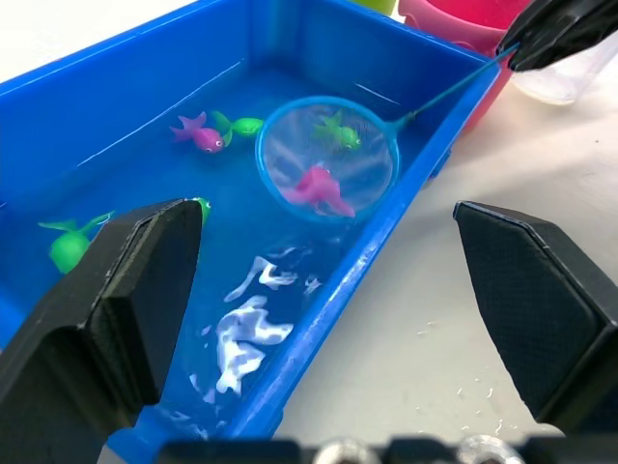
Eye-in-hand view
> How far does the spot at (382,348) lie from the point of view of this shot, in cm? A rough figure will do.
21
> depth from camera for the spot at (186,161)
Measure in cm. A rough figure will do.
26
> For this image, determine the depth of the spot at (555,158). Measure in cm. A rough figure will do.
34
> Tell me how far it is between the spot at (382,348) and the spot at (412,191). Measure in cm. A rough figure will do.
9
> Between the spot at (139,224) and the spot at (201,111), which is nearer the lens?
spot at (139,224)
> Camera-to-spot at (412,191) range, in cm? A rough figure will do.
18
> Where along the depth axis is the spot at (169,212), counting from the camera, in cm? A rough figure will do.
8
